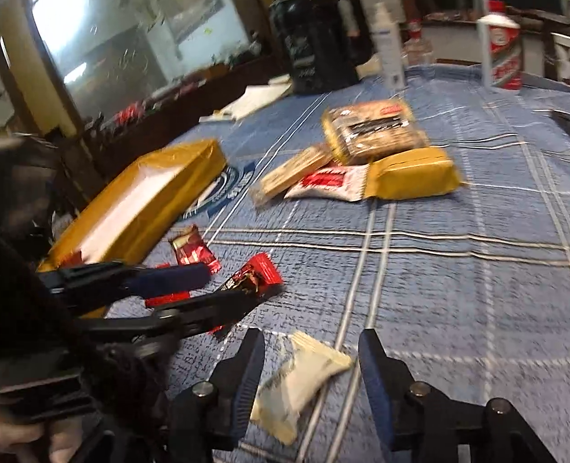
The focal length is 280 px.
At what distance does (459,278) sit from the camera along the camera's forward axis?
0.458ft

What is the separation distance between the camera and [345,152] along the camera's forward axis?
249 millimetres

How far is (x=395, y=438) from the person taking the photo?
5.3 cm

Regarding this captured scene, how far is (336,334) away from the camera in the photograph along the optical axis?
0.470ft

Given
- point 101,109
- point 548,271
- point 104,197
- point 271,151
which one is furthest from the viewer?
point 101,109

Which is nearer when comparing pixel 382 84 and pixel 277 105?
pixel 382 84

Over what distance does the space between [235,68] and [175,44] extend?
16.44 inches

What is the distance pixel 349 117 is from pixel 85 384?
0.931 feet

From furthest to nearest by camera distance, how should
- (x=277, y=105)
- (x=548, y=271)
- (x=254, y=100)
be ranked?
(x=254, y=100), (x=277, y=105), (x=548, y=271)

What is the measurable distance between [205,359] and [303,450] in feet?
0.277

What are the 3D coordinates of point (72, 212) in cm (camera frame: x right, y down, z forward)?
(-111.6, -13.5, 115.4)

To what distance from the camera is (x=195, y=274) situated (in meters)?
0.172

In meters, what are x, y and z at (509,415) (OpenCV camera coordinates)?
(0.064, 0.051, 0.047)

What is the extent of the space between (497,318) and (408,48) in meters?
0.511

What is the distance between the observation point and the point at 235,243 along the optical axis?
0.235 metres

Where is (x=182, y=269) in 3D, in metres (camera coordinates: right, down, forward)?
(-0.065, 0.022, 0.167)

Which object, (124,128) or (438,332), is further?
(124,128)

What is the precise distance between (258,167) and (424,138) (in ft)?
0.627

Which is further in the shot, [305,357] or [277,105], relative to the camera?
[277,105]

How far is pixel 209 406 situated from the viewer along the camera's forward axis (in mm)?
68

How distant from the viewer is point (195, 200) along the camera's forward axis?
1.073ft

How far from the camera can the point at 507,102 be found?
0.293 metres

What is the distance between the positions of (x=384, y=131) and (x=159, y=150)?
1.381 metres
